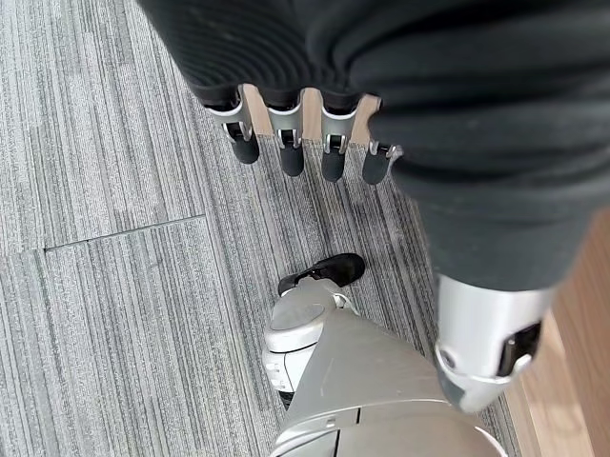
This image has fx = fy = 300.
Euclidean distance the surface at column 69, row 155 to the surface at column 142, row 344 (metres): 0.413
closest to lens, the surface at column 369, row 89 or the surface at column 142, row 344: surface at column 369, row 89
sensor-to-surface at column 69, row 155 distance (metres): 0.617
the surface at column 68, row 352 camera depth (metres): 0.567
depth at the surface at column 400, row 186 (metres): 0.068
